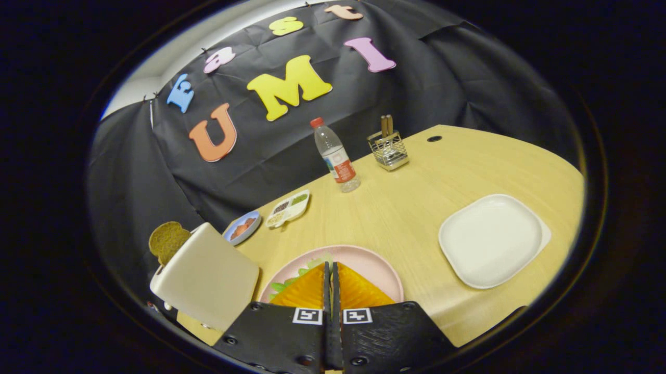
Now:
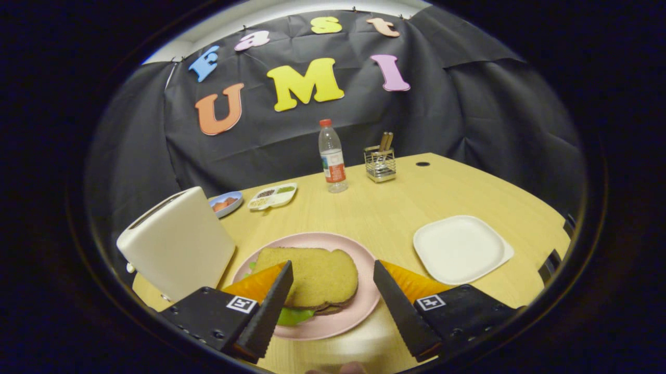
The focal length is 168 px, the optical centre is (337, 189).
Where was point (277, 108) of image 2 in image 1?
[269, 118]
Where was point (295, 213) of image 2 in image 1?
[311, 224]
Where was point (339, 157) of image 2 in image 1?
[342, 154]
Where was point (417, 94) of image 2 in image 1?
[405, 69]
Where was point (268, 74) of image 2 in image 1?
[248, 87]
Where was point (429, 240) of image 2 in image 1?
[457, 232]
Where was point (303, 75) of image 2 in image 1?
[283, 78]
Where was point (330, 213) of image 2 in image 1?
[347, 217]
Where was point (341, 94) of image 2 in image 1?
[329, 87]
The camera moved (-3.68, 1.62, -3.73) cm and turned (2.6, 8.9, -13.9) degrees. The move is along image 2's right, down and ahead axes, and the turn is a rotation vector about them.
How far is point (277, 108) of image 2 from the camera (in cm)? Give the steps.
Same point in image 1: (269, 118)
Lens distortion: too large to triangulate
Depth: about 71.6 cm
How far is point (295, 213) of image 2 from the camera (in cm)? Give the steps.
Same point in image 1: (311, 224)
Lens distortion: too large to triangulate
Depth: about 43.0 cm
